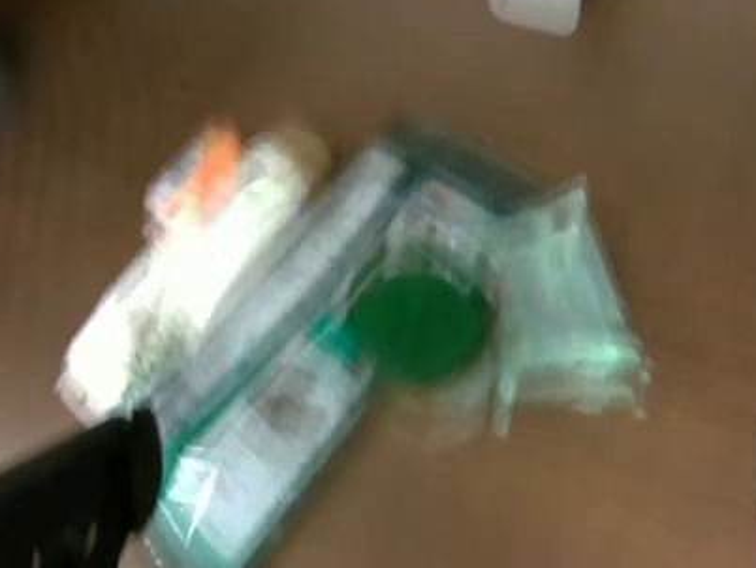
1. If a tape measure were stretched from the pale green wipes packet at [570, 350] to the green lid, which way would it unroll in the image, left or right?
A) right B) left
B) left
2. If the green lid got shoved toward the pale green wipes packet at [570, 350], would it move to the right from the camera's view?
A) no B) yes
B) yes
